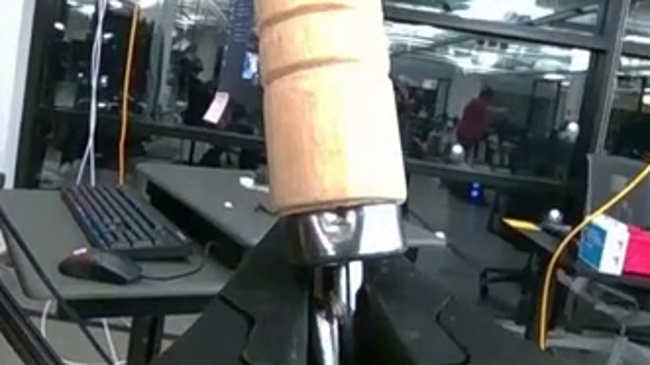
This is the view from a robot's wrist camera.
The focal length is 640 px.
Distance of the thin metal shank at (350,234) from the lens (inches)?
3.0in
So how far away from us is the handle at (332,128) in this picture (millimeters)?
78mm
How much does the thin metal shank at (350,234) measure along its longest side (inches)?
0.5in
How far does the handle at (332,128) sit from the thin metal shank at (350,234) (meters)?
0.013m
